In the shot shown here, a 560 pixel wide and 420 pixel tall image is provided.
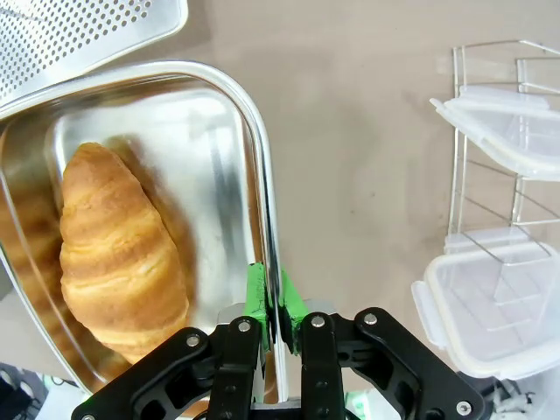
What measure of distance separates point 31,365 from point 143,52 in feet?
1.750

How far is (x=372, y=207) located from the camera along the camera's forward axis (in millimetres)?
307

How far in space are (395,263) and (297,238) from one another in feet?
0.363

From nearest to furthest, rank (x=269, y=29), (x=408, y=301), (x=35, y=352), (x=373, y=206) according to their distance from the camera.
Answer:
(x=269, y=29)
(x=373, y=206)
(x=408, y=301)
(x=35, y=352)

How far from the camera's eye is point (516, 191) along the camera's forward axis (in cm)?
30.1

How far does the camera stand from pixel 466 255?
1.031 feet

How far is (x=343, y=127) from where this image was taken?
286 mm

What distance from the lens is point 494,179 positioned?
0.298m

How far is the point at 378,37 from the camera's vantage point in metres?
0.262

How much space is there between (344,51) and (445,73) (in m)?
0.108

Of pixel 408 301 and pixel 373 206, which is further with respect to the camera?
pixel 408 301

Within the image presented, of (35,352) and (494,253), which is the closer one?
(494,253)

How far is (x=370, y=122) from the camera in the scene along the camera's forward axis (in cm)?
28.5

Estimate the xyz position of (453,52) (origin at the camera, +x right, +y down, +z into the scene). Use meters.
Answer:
(0.175, -0.168, 0.264)

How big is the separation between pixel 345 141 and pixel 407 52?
11.1cm

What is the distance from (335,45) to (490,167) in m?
0.210

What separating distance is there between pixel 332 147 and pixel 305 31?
114 millimetres

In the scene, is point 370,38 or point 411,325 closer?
point 370,38

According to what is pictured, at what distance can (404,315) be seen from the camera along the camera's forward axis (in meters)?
0.340

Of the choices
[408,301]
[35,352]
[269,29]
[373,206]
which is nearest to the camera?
[269,29]

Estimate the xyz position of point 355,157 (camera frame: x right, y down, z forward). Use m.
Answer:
(0.069, -0.056, 0.293)

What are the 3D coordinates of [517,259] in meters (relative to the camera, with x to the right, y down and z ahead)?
(0.295, 0.055, 0.322)

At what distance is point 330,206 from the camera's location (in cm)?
30.6
